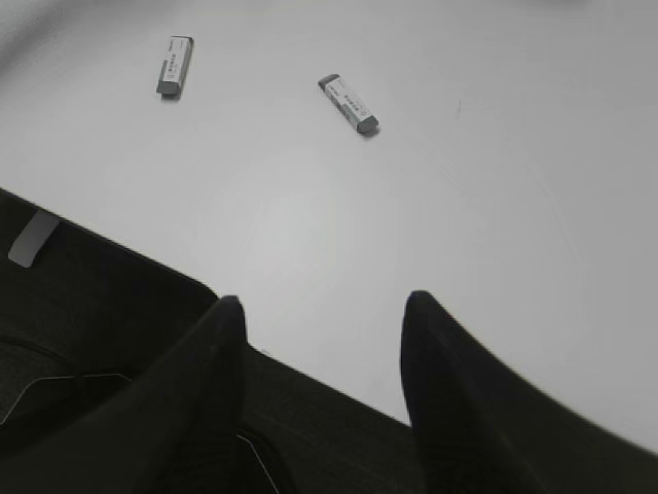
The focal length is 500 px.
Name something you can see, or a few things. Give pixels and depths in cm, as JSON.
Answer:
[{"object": "loose erasers", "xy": [176, 64], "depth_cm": 40.4}]

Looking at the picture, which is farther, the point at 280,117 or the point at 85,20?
the point at 85,20

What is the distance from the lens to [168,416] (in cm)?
7.2

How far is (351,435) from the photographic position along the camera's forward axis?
0.971 meters

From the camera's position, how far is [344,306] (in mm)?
335

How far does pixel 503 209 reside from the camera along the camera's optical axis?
362 millimetres

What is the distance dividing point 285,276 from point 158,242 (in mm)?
93

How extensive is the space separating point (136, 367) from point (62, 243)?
34.2 centimetres

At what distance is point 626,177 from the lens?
1.220 ft

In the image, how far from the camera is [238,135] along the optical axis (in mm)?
390

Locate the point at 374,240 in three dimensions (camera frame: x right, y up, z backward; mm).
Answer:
(31, -9, -354)

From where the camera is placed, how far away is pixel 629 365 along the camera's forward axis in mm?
318

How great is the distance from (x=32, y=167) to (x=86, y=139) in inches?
1.71

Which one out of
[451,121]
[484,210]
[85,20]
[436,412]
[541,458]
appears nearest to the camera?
[541,458]

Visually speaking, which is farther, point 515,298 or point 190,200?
point 190,200

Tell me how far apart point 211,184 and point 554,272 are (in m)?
0.249

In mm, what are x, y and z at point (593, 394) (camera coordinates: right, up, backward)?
(161, -102, -312)

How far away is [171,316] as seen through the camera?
106.4cm
